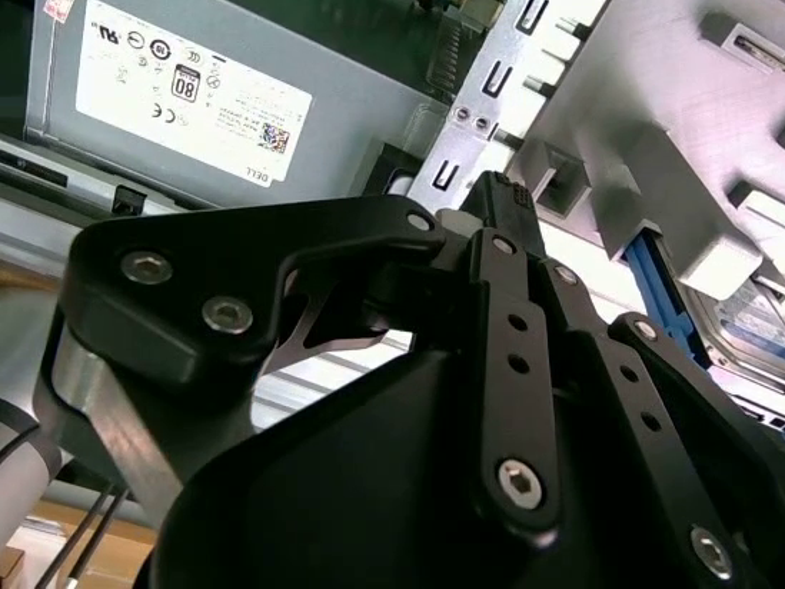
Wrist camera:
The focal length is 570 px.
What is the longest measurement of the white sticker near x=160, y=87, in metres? 0.077
